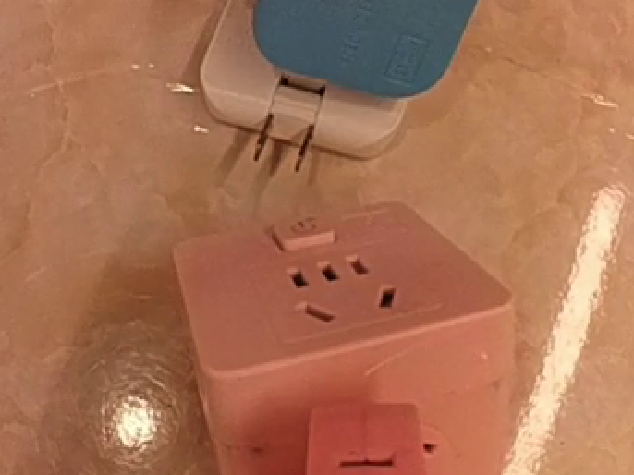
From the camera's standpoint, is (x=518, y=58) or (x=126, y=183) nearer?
(x=126, y=183)

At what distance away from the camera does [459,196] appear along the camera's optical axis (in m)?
0.209

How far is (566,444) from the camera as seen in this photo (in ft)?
0.627

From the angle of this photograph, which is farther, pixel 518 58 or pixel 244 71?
pixel 518 58

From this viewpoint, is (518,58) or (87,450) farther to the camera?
(518,58)

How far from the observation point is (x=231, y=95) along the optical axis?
0.197 meters

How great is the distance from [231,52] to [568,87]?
0.120 metres

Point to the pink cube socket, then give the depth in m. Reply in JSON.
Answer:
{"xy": [348, 333], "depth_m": 0.108}

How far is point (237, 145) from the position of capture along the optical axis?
0.209 meters

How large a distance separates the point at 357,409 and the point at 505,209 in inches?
5.14

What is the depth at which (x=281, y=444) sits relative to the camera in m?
0.109

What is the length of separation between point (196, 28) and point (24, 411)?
0.139 meters

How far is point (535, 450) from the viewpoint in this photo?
19.0 centimetres

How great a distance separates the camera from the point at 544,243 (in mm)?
207

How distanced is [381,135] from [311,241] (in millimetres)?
67

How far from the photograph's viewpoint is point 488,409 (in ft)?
0.389

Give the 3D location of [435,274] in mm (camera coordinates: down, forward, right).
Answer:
(7, 123, 23)

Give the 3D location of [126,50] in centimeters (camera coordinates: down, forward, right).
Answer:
(-6.5, 21.5, -6.6)

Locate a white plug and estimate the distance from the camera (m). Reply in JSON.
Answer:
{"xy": [304, 111], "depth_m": 0.196}
